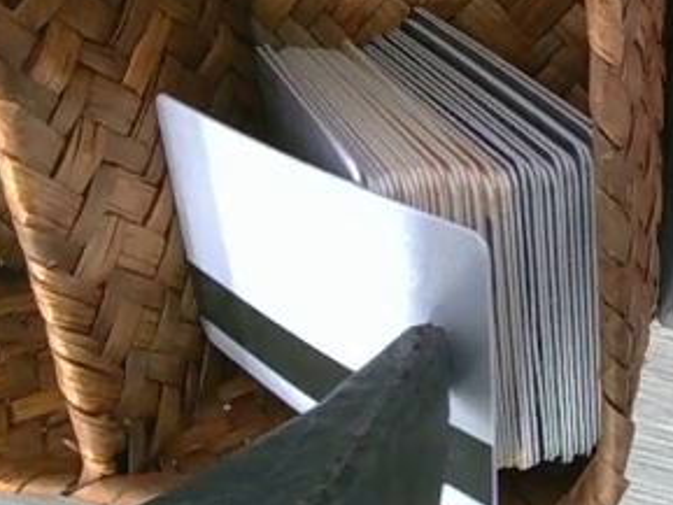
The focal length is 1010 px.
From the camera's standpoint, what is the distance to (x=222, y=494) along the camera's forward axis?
88 mm

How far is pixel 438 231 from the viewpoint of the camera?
0.144 meters

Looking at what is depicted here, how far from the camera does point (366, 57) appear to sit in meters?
0.219

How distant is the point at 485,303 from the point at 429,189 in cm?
2.2

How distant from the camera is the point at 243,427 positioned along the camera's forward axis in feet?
0.698

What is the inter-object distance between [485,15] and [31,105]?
3.67 inches

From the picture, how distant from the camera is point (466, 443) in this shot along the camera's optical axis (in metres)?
0.152

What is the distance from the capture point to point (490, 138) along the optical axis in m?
0.161

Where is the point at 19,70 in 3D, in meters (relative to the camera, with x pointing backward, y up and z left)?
(-0.184, 0.030, 0.050)

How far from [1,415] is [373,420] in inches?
5.91

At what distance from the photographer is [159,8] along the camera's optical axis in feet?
0.712

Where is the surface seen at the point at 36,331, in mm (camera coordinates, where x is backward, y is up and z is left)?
(-276, -19, 71)

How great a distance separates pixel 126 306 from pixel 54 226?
0.022m

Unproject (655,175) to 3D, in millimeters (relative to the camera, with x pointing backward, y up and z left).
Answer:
(-162, 13, -53)

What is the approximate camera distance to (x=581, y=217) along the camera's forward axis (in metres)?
0.150

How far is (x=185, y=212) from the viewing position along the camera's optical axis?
211mm

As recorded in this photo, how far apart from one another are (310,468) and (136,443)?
115 mm

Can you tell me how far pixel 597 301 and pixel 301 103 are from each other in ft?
0.254
